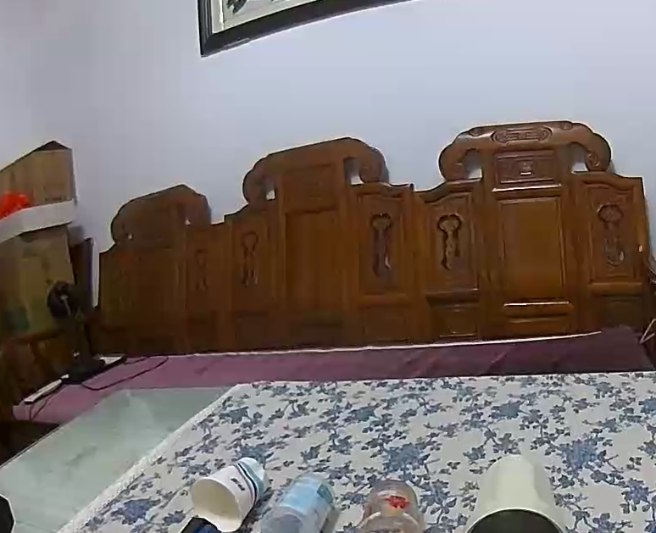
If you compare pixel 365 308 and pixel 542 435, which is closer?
pixel 542 435

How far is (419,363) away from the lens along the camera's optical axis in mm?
1365

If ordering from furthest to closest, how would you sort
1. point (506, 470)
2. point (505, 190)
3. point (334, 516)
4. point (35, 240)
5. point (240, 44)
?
point (35, 240) > point (240, 44) > point (505, 190) > point (334, 516) > point (506, 470)

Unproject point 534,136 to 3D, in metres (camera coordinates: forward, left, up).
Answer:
(1.481, -0.604, 0.422)

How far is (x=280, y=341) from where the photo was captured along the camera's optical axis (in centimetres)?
179.3

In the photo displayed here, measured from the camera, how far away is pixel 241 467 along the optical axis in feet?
1.938

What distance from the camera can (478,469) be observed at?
581 mm

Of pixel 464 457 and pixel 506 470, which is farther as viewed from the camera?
pixel 464 457

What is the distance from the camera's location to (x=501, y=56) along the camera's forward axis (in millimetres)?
1522

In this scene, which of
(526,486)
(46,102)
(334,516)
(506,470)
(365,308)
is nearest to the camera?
(526,486)

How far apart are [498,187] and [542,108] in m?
0.297

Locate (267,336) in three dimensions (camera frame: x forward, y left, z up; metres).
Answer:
(1.816, 0.214, -0.240)

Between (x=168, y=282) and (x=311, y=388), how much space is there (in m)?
1.221

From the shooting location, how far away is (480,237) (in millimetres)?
1537

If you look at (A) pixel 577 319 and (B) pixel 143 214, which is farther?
(B) pixel 143 214

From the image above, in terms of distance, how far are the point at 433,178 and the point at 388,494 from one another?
131.4 centimetres

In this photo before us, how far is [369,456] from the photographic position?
2.204ft

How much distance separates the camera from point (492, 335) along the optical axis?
149.4 cm

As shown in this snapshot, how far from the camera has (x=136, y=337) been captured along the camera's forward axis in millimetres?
2090

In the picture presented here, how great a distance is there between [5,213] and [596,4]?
2415 mm

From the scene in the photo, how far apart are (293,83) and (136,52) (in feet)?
2.764

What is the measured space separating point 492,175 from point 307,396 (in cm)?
95.3

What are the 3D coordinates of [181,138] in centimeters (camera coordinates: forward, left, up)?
(203.0, 60.1, 53.2)
